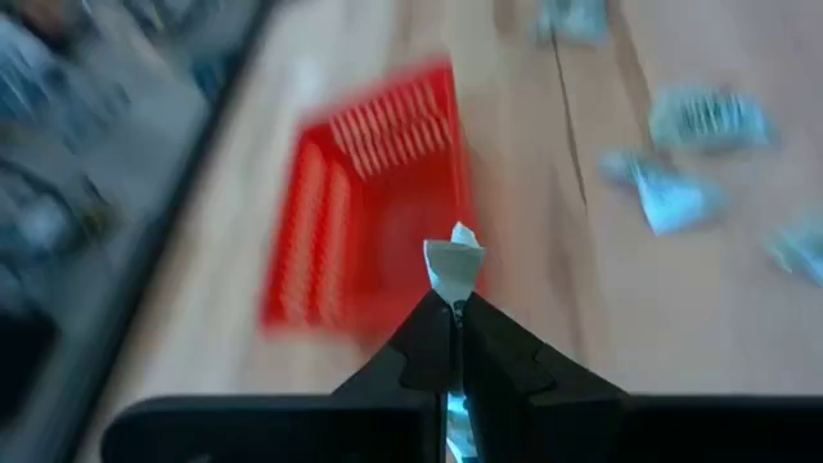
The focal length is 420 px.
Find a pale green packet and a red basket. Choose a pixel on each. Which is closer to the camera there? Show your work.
Pale green packet: pixel (704, 120), depth ≈ 19.9 cm
Red basket: pixel (378, 197), depth ≈ 28.9 cm
Depths: 19.9 < 28.9
Answer: pale green packet
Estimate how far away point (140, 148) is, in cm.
285.0
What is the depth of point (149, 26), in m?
3.340
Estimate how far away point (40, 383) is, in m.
1.957
